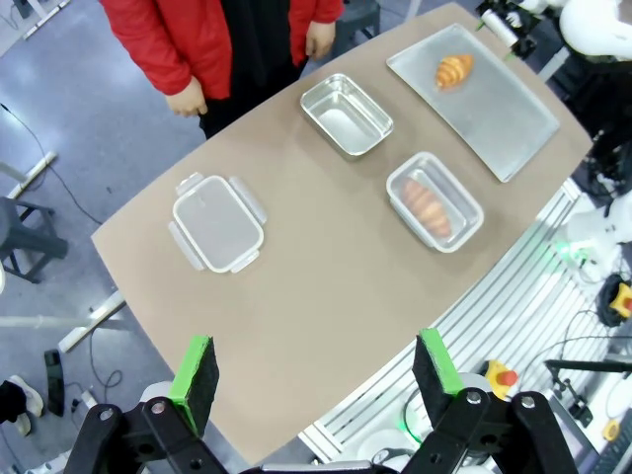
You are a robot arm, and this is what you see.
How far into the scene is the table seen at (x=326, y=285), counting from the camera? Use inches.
26.9 in

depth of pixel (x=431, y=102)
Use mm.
771 mm

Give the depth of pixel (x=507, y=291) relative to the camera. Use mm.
830 mm

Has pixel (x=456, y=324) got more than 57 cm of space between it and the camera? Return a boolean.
True

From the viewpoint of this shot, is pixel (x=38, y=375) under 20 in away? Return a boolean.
False

